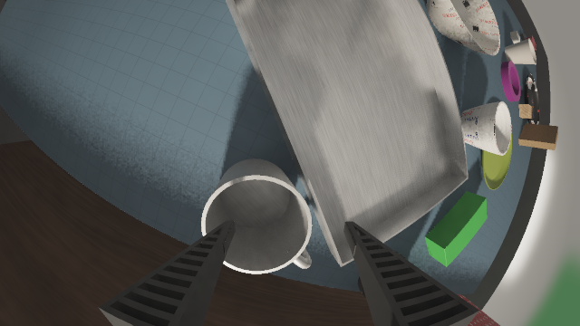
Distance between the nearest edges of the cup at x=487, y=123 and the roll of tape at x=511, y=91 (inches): 7.8 in
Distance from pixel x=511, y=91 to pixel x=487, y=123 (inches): 10.9 in
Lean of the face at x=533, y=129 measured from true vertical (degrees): 0°
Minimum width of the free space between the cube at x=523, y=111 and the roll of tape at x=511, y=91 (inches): 2.1 in
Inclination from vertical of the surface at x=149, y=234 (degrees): 0°
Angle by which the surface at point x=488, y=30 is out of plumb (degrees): 26°
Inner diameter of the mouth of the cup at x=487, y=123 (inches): 3.1 in
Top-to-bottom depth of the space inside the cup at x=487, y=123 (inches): 3.0 in
